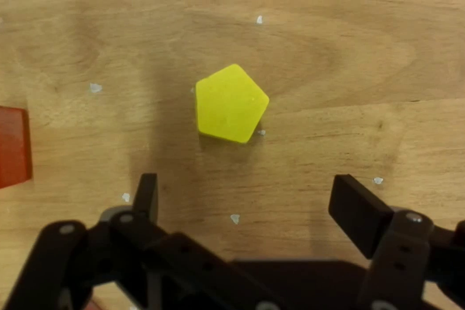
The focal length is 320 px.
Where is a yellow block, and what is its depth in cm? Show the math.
Location: (232, 100)
Edge pixels: (221, 137), (239, 65)
Span in the image = √((239 - 221)² + (137 - 65)²) = 74 px
Real span ≈ 4.0 cm
Distance from the camera = focal length · real span / span in the image = 320 · 4.0 / 74 = 17.3 cm
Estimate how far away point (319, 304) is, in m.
0.08
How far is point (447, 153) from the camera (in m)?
0.21
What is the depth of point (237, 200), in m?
0.21
